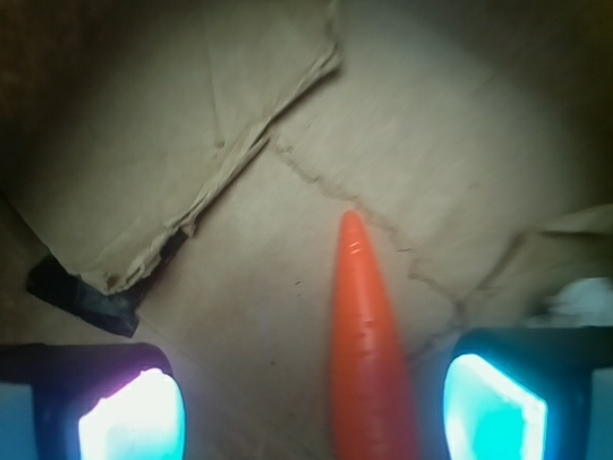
Seen from the camera, point (537, 220) lies at a depth of 14 centimetres.
By my estimate, point (392, 107) is 15 centimetres from the camera.
From the viewpoint of this photo, point (305, 21) is 15 centimetres away.
The range from the camera to point (243, 321) is 14 centimetres.
From the viewpoint of this photo, point (67, 160) is 15 centimetres away.
The 3D distance between point (67, 160) and point (288, 225) comes to 10 centimetres.
